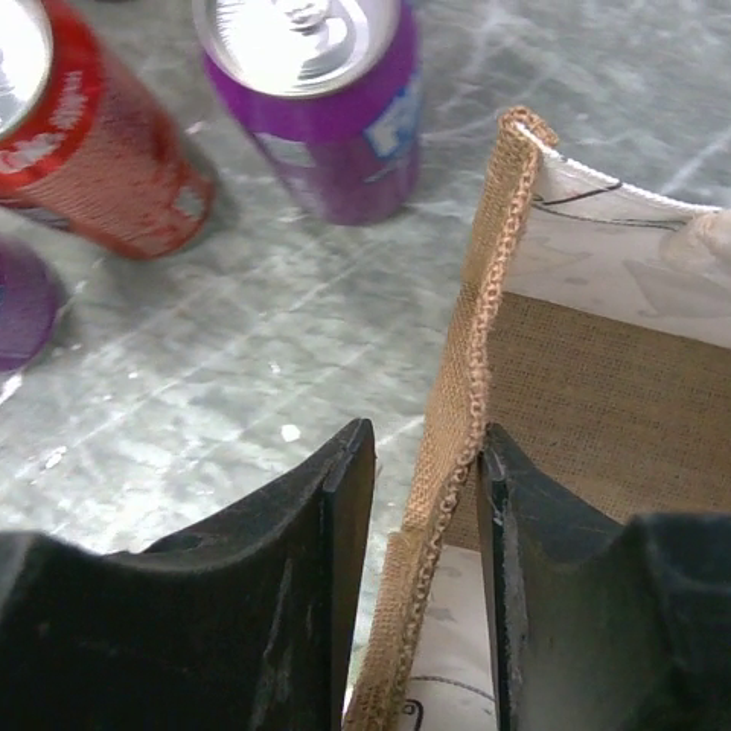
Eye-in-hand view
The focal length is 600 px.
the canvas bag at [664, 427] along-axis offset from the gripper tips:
0.070 m
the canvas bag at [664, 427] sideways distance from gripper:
right 0.103 m
